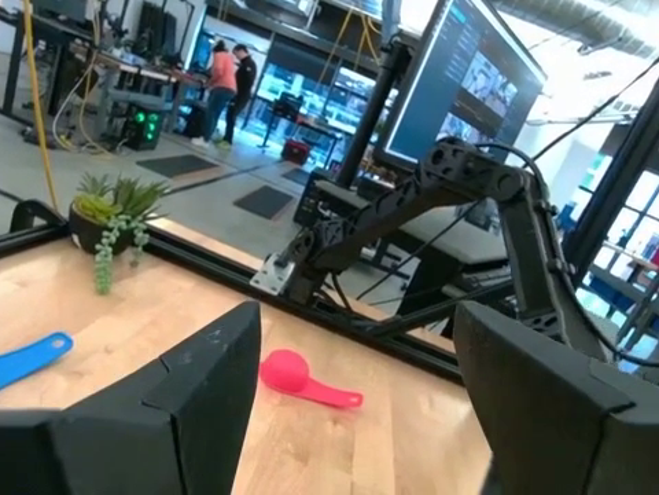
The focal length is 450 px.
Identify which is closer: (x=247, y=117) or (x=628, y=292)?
(x=628, y=292)

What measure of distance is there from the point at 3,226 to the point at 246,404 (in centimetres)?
276.0

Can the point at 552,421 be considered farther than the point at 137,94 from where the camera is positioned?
No

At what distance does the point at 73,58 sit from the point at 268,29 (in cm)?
243.2

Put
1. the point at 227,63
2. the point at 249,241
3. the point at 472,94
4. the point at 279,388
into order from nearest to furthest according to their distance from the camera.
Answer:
1. the point at 279,388
2. the point at 472,94
3. the point at 249,241
4. the point at 227,63

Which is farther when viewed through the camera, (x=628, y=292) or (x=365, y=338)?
(x=628, y=292)

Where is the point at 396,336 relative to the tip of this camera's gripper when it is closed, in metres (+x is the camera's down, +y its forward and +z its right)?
(0.124, 0.618, 0.101)

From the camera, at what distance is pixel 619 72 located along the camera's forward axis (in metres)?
4.456

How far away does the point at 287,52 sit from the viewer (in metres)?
5.496

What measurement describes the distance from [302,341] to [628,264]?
4846 millimetres

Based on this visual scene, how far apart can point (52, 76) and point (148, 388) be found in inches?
186.74

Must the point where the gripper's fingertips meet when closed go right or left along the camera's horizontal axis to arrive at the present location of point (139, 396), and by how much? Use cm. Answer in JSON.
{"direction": "left", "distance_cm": 3.4}

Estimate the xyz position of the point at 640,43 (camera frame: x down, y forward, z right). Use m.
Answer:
(-1.821, 4.026, 2.776)

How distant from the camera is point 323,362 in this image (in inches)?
24.59

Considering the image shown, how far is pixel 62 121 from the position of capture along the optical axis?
4067mm

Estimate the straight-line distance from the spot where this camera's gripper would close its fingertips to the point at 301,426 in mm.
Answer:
413

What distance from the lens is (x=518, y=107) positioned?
140.4 cm

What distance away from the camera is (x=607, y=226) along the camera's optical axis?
64.4 cm

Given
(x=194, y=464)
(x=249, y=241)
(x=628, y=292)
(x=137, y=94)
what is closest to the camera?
(x=194, y=464)

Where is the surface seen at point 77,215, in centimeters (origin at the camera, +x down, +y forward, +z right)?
(-4.6, 61.8, -35.8)

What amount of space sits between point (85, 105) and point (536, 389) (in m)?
5.076

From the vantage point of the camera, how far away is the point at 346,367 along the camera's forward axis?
0.637 meters

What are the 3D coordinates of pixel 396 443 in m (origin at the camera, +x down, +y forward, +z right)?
(0.229, 0.518, 0.078)

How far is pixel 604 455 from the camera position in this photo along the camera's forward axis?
5.8cm

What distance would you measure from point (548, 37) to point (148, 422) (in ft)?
17.623

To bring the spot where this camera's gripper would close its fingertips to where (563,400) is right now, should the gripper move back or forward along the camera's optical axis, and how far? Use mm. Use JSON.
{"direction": "back", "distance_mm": 44}

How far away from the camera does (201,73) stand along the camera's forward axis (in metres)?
5.433
